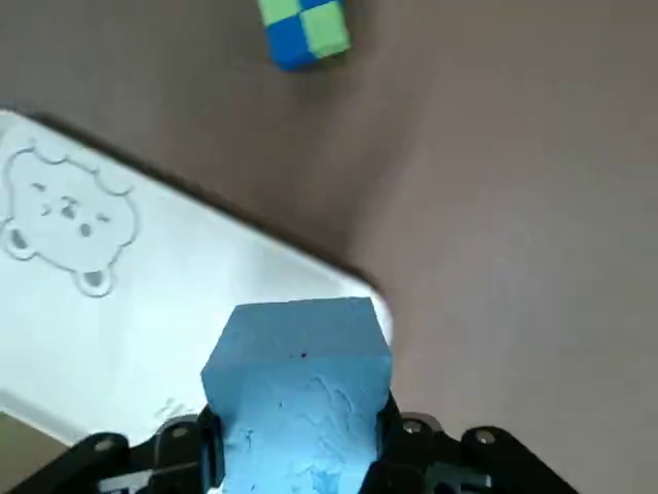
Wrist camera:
- So how far away from us is the blue foam block seen at (299, 387) in this picture?
- I'd say 116mm.
- Let me know the depth of the spot at (387, 127).
- Somewhere near 227mm.
- How far is the spot at (606, 337) from where the picture was taken?
- Depth: 232mm.
- what is distance of the spot at (608, 146) to the camera
- The depth is 211mm.
- Which one is deeper in the image, the spot at (270, 452) or the spot at (219, 50)?
- I'd go with the spot at (219, 50).
- How far is the spot at (219, 50) located from the blue foam block seen at (299, 387)?
- They're about 203mm apart.
